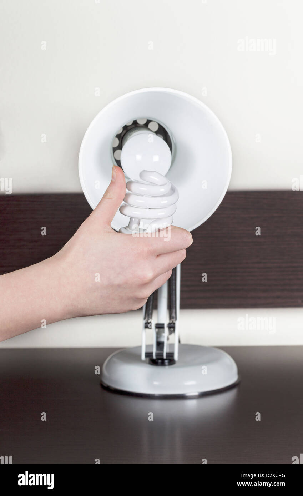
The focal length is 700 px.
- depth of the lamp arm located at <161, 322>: 83.4 cm
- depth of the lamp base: 79.4 cm
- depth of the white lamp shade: 79.6 cm
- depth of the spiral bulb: 69.9 cm
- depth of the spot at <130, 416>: 73.8 cm
